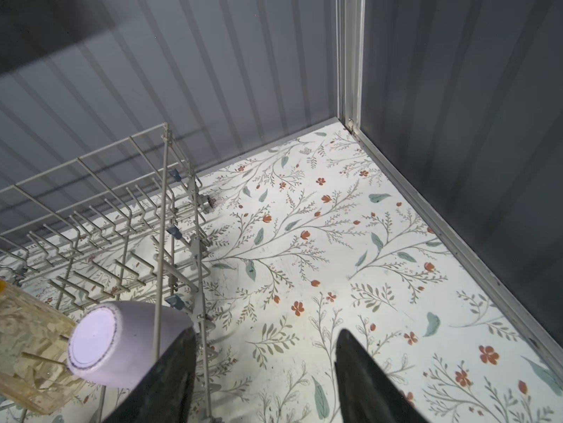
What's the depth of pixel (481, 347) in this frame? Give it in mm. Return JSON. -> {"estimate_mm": 262}
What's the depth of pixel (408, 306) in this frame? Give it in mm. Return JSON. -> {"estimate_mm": 296}
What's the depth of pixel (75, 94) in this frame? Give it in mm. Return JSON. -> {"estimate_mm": 377}
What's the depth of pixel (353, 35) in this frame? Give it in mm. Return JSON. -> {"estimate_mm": 426}
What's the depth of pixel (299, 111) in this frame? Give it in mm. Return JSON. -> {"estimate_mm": 526}
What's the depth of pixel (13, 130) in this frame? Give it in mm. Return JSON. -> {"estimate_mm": 384}
